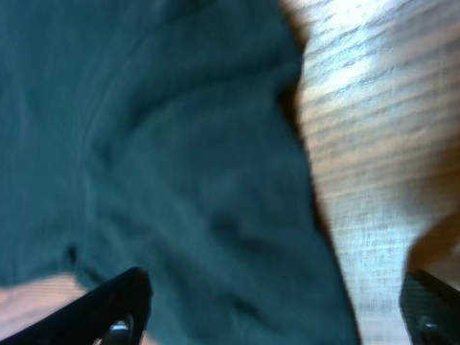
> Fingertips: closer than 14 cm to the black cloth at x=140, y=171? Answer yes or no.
yes
